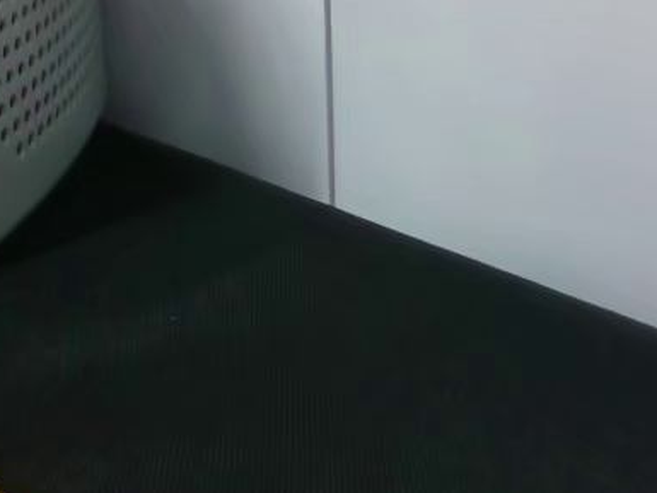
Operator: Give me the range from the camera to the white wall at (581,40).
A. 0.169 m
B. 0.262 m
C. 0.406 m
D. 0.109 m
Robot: C
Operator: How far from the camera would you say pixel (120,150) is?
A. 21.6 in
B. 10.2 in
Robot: A
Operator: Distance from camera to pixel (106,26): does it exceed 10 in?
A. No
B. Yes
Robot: B
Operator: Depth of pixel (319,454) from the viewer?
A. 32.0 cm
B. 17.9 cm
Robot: A
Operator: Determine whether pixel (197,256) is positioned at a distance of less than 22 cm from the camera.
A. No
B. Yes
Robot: A
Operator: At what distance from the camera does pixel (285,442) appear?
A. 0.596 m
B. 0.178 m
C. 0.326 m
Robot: C
